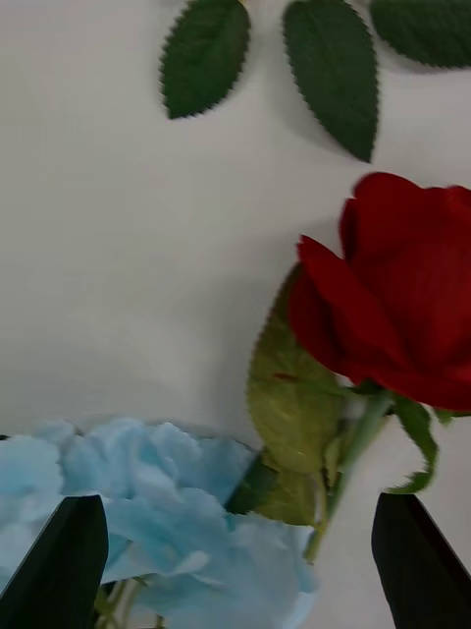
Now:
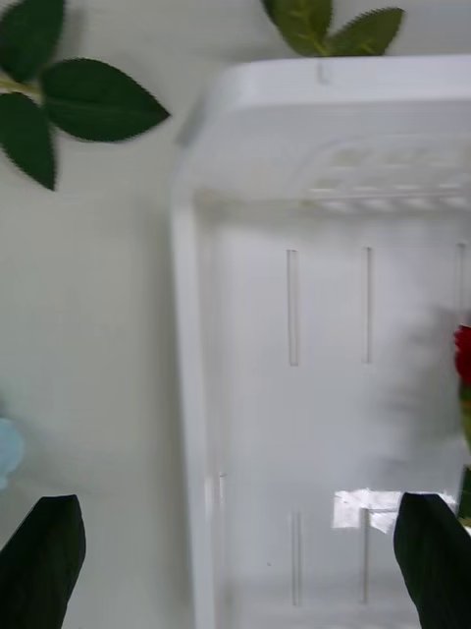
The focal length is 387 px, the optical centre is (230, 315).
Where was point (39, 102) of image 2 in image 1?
[363, 9]
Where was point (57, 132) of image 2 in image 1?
[382, 62]
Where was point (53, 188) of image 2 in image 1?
[370, 158]
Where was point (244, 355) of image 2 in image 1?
out of view
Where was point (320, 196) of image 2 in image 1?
out of view
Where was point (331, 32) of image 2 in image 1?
out of view
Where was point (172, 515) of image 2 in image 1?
out of view
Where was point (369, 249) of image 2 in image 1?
out of view
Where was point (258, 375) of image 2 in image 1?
out of view
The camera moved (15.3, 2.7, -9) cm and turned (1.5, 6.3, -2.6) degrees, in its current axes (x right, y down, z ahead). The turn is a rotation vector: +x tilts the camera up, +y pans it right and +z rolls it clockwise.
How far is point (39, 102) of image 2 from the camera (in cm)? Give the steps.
Match in image 1: (363, 9)
Lens distortion: small
Without the rotation = (363, 9) rotated by (-1.5, -6.3, 2.6) degrees = (328, 40)
Parallax in x = 328 - 39 = 289 px
Pixels from centre = 328 - 230 = 98 px
Depth = (focal length × move right - pixels from centre × move ahead) / parallax = (387 × 15.3 - 98 × (-9)) / 289 = (5921.1 - (-882)) / 289 = 6803.1 / 289 = 23.5 cm
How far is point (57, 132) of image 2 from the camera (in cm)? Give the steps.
Match in image 1: (382, 62)
Lens distortion: small
Without the rotation = (382, 62) rotated by (-1.5, -6.3, 2.6) degrees = (343, 91)
Parallax in x = 343 - 57 = 286 px
Pixels from centre = 343 - 230 = 113 px
Depth = (focal length × move right - pixels from centre × move ahead) / parallax = (387 × 15.3 - 113 × (-9)) / 286 = (5921.1 - (-1017)) / 286 = 6938.1 / 286 = 24.3 cm
